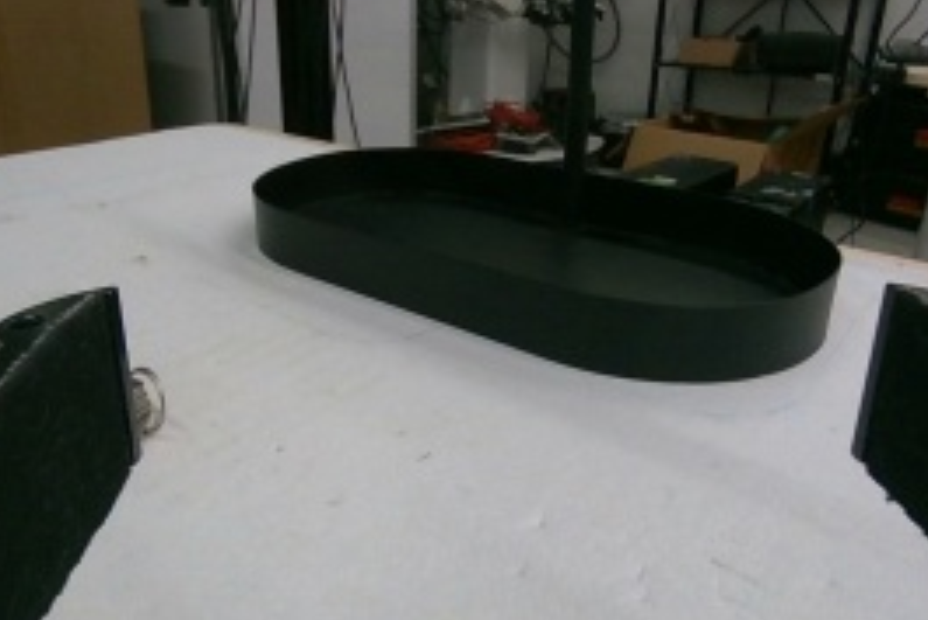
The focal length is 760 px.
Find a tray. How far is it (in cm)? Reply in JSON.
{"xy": [548, 260], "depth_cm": 37.8}
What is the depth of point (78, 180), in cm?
52.9
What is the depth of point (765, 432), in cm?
23.7
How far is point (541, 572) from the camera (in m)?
0.182
